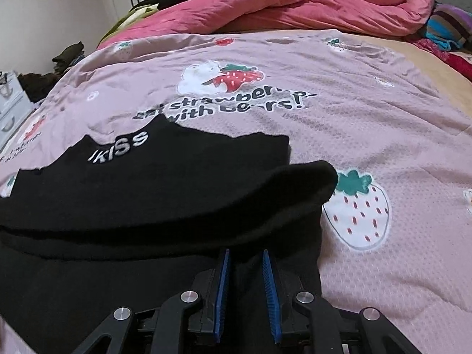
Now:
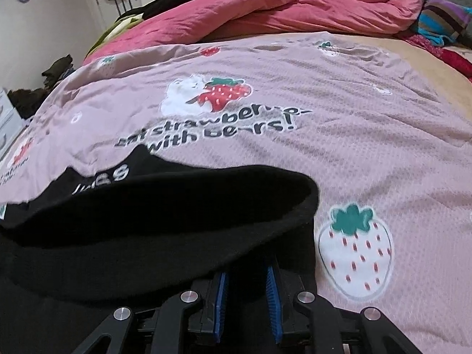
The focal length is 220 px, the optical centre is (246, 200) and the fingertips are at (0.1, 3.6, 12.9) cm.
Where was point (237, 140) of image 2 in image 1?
[250, 114]
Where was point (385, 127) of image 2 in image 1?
[384, 111]
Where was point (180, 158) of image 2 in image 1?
[197, 127]
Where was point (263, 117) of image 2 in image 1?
[275, 97]
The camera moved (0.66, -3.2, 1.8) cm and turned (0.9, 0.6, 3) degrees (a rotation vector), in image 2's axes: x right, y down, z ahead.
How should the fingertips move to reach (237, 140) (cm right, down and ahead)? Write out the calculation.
Same point in image 1: (250, 114)
Lens distortion: too large to triangulate
Depth ≈ 22.1 cm
Right of the camera = (x - centre x) * depth / focal length = (237 - 246) * 22.1 / 220 = -0.9 cm
Down from the camera = (y - centre y) * depth / focal length = (140 - 200) * 22.1 / 220 = -6.0 cm
From the fingertips = (right, down, depth) - fingertips = (-0.9, -6.0, 22.1) - (0.1, 3.6, 12.9) = (-1.0, -9.6, 9.2) cm
Between the fingers? no
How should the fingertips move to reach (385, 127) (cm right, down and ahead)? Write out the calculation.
Same point in image 1: (384, 111)
Lens distortion: too large to triangulate
Depth ≈ 19.7 cm
Right of the camera ≈ 15.2 cm
Down from the camera ≈ -8.0 cm
From the fingertips = (right, down, depth) - fingertips = (15.2, -8.0, 19.7) - (0.1, 3.6, 12.9) = (15.1, -11.6, 6.8) cm
Between the fingers? no
